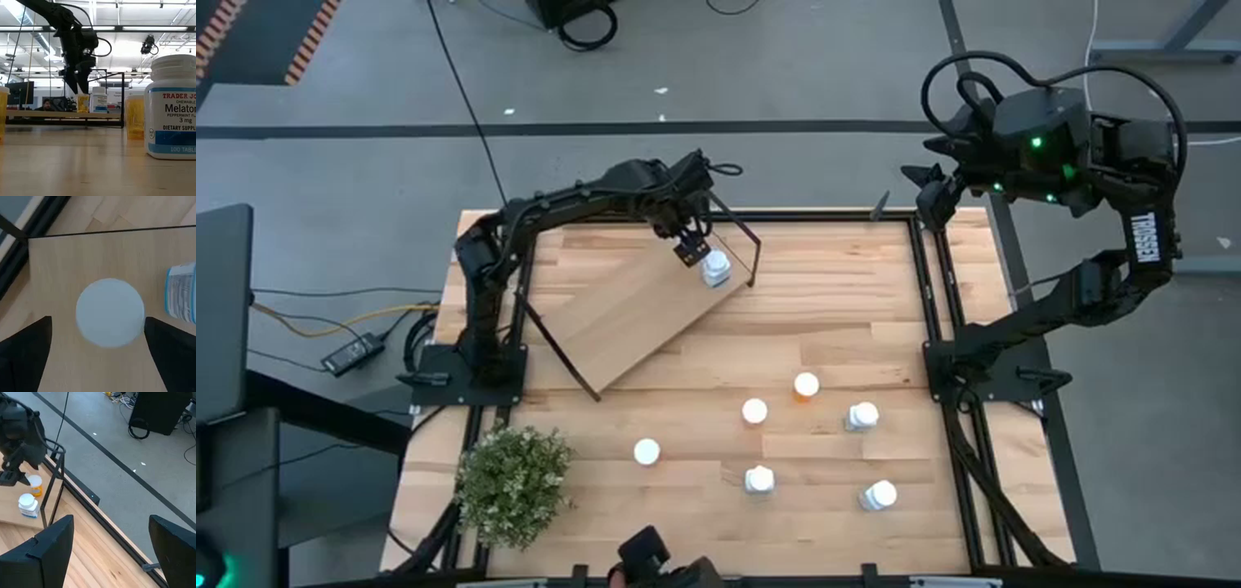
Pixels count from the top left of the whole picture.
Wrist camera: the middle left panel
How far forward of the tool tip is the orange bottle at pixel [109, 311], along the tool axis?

0.005 m

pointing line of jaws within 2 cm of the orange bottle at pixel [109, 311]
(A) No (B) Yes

(B)

